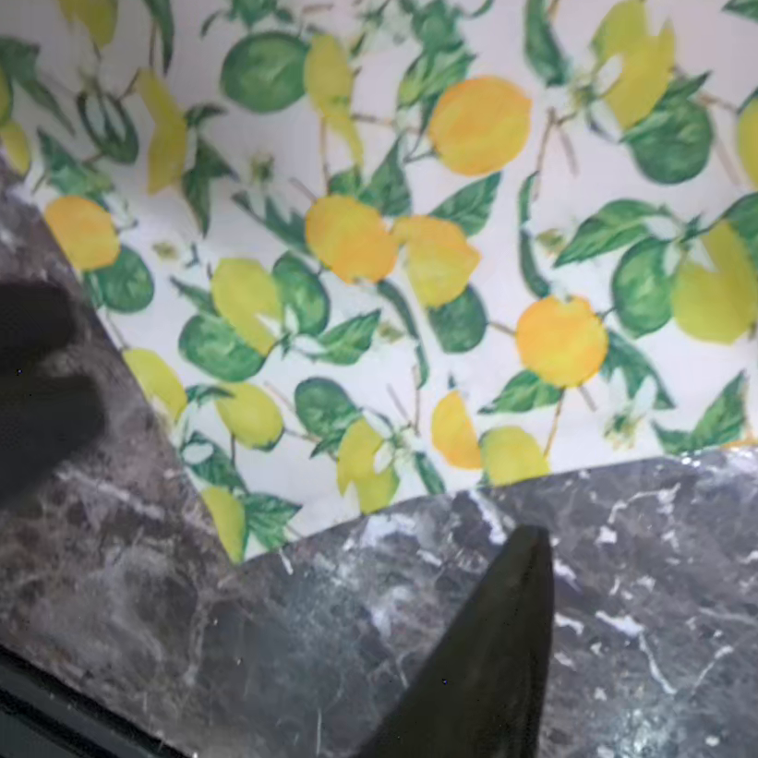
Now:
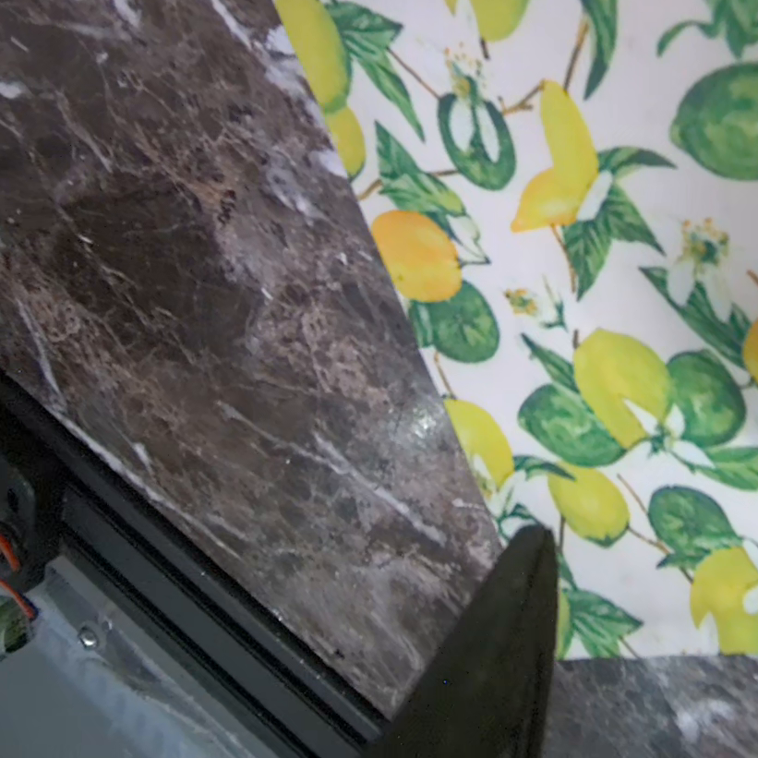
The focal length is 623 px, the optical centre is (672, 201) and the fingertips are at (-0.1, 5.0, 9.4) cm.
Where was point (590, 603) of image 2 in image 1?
[260, 503]
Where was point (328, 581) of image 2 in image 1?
[69, 597]
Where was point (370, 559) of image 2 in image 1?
[104, 558]
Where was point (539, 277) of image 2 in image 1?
[175, 227]
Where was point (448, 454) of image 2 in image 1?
[154, 429]
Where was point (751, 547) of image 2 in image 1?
[369, 415]
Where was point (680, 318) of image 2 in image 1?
[269, 231]
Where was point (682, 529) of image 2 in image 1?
[323, 417]
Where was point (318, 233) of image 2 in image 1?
[21, 257]
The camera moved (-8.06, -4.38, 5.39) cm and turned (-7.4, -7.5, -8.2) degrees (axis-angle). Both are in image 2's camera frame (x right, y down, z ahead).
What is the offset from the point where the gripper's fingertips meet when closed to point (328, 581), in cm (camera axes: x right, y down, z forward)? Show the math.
Match in image 1: (69, 597)
Lens distortion: small
Corrected for the turn = (69, 597) rotated by (7.4, 7.5, 8.2) degrees = (202, 390)
Shift in y = 390 - 581 = -191 px
Pixels from centre = 390 - 201 = 189 px
Depth = (focal length * move down - pixels from centre * move ahead) / shift = (623 * (-4.38) - 189 * 5.39) / (-191) = (-2728.74 - 1018.71) / (-191) = -3747.45 / (-191) = 19.6 cm
Right of the camera ~ -10.9 cm
Down from the camera ~ 11.2 cm
From the fingertips = (right, down, depth) - fingertips = (-10.9, 11.2, 19.6) - (-0.1, 5.0, 9.4) = (-10.8, 6.2, 10.2) cm
Is that point where the fingertips would close? no
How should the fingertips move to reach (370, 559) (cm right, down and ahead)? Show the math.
Match in image 1: (104, 558)
Lens distortion: small
Corrected for the turn = (104, 558) rotated by (7.4, 7.5, 8.2) degrees = (230, 364)
Shift in y = 364 - 559 = -195 px
Pixels from centre = 364 - 201 = 163 px
Depth = (focal length * move down - pixels from centre * move ahead) / shift = (623 * (-4.38) - 163 * 5.39) / (-195) = (-2728.74 - 878.57) / (-195) = -3607.31 / (-195) = 18.5 cm
Right of the camera ~ -9.0 cm
Down from the camera ~ 10.0 cm
From the fingertips = (right, down, depth) - fingertips = (-9.0, 10.0, 18.5) - (-0.1, 5.0, 9.4) = (-8.9, 5.0, 9.1) cm
Is that point where the fingertips would close? no
